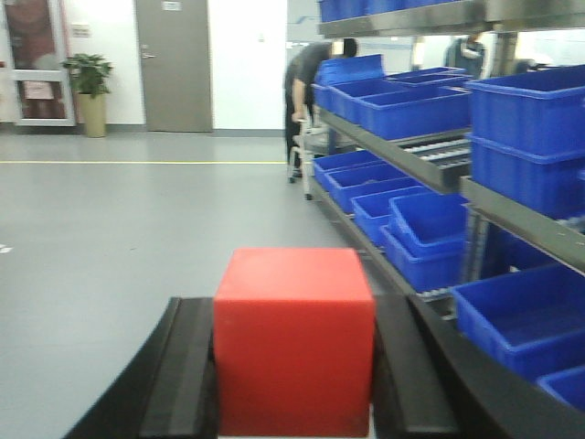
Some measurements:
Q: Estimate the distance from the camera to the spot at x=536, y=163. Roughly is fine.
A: I'd estimate 1.1 m.
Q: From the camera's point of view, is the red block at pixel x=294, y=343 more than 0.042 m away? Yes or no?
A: yes
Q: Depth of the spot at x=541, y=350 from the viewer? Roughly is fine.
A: Around 1.2 m.
